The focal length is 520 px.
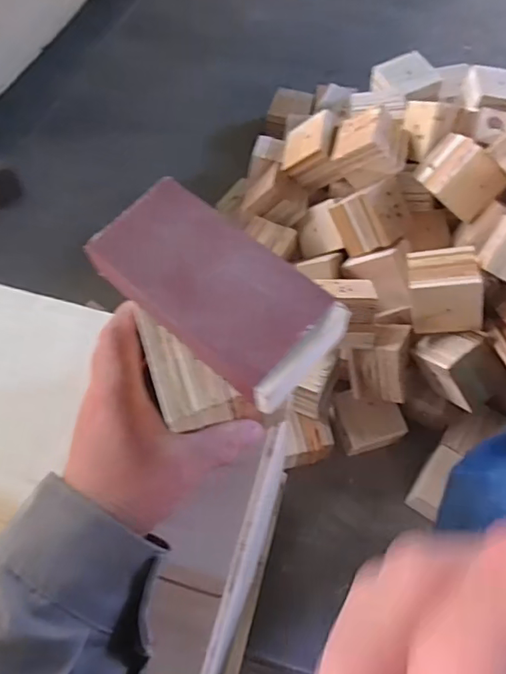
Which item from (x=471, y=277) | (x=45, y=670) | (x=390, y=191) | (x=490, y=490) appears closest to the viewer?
(x=45, y=670)

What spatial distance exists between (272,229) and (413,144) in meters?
0.279

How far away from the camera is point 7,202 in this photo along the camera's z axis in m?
1.301

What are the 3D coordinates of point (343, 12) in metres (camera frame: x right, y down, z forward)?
(0.264, -0.950, 1.509)

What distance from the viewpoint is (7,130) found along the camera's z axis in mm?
1332

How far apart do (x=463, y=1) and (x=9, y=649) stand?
1.892m

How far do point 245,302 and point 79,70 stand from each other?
56.54 inches

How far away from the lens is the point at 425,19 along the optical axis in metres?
1.487

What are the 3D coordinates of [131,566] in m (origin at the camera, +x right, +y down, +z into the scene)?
(-0.070, 0.132, 0.303)

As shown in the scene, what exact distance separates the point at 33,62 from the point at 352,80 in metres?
0.864

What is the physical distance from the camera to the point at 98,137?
4.805ft

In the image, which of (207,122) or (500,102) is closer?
(500,102)

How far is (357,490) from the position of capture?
84.9cm

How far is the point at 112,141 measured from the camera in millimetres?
1485

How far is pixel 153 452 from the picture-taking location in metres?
0.304

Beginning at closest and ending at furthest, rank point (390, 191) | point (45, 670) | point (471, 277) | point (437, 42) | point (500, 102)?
1. point (45, 670)
2. point (471, 277)
3. point (390, 191)
4. point (500, 102)
5. point (437, 42)

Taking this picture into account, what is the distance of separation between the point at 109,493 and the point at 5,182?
1.190m

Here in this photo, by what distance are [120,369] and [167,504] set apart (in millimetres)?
85

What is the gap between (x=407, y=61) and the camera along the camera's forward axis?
39.70 inches

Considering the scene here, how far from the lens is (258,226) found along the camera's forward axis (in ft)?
3.032

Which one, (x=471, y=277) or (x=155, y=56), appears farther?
(x=155, y=56)

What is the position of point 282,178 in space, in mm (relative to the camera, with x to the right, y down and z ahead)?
(54, -294, 958)

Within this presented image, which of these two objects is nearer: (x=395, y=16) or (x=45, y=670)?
(x=45, y=670)
